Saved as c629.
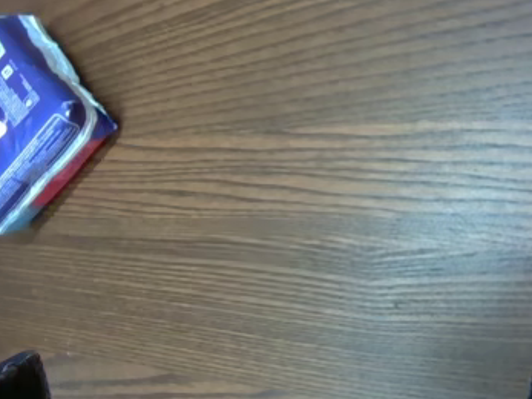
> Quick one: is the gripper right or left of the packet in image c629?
right
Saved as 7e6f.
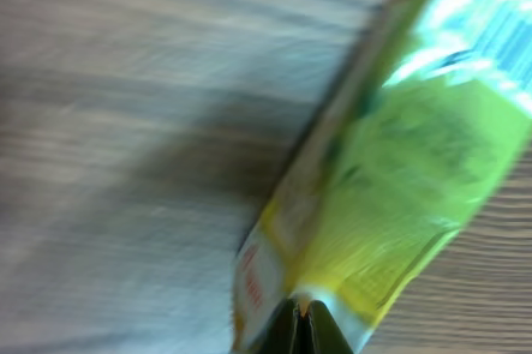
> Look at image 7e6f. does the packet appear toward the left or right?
right
